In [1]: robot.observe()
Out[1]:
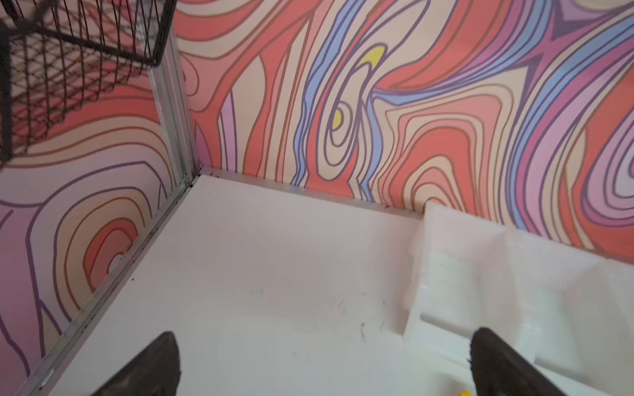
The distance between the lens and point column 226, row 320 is 0.36m.
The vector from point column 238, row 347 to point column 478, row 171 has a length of 0.44m.
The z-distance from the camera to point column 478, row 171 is 0.49m.
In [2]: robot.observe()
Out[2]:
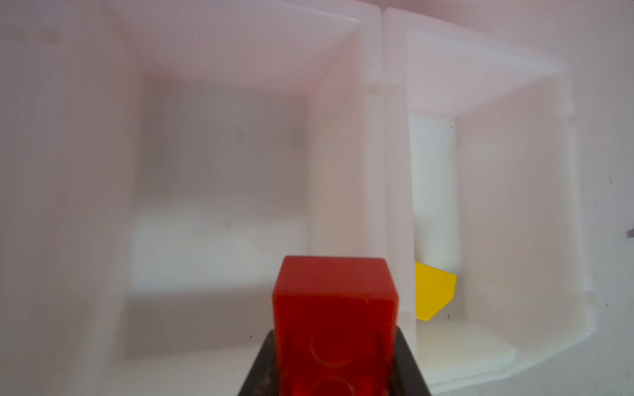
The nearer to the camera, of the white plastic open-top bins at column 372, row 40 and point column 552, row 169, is the white plastic open-top bins at column 372, row 40.
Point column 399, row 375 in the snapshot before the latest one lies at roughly 0.34m from the camera.
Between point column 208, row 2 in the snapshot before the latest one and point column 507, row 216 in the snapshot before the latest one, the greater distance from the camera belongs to point column 507, row 216 in the snapshot before the latest one.
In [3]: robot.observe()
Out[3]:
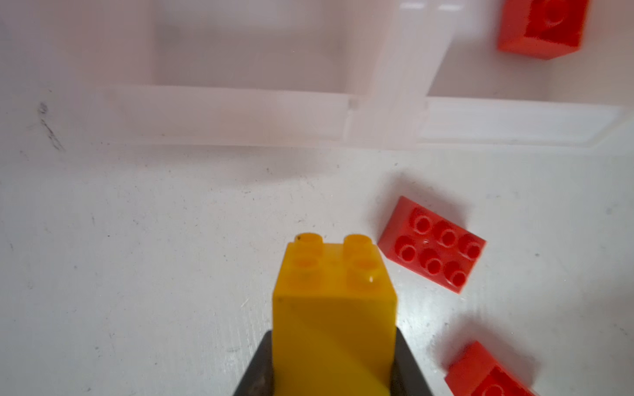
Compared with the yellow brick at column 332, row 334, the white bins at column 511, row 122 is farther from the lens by 0.05m.
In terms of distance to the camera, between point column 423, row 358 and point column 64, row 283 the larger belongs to point column 423, row 358.
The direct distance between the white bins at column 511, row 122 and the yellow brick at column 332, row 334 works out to 0.11m.
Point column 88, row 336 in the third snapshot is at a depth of 0.17m.
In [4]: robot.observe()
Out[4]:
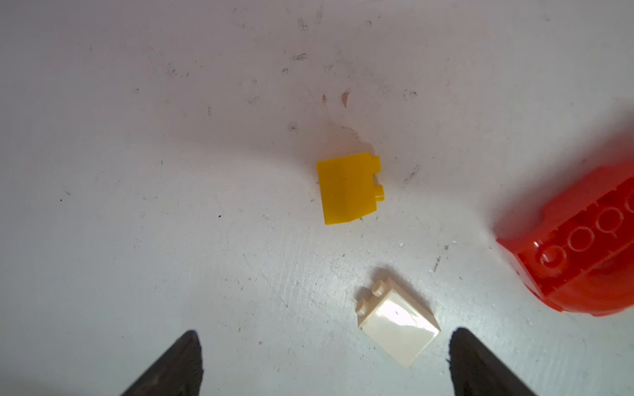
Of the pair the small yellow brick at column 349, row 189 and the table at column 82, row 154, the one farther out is the table.
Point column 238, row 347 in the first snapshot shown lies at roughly 0.35m from the camera.
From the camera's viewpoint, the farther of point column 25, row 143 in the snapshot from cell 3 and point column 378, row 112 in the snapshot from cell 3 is point column 25, row 143 in the snapshot from cell 3.
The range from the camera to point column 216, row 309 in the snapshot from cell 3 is 0.17m.
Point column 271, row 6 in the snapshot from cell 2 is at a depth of 0.11m.
